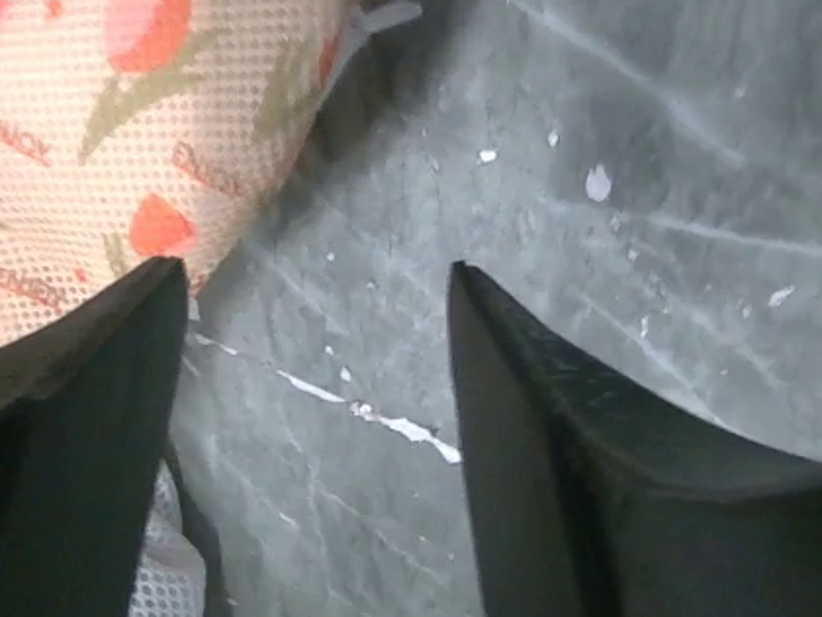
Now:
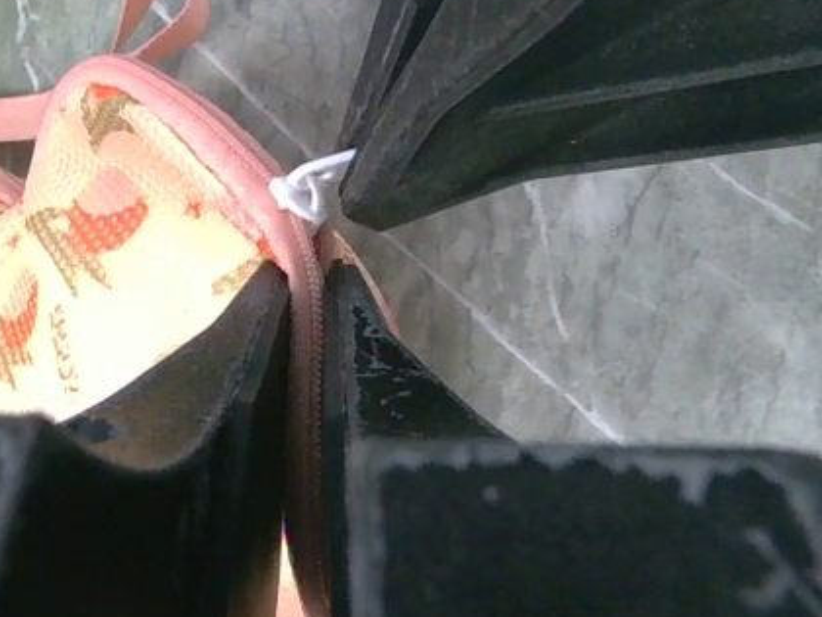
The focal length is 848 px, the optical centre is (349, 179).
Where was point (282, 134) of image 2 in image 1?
out of view
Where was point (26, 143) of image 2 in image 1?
out of view
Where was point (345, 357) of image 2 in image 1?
on the gripper
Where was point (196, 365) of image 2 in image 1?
on the gripper
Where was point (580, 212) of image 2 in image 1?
out of view
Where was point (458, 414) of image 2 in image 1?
on the gripper
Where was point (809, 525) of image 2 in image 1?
on the gripper
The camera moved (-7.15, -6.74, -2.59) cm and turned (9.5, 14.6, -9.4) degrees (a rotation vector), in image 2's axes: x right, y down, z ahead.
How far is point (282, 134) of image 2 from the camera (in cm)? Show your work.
Same point in image 1: out of view, so can't triangulate
Estimated depth: about 27.2 cm
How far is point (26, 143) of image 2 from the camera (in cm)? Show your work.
Same point in image 1: out of view, so can't triangulate
Estimated depth: about 29.1 cm
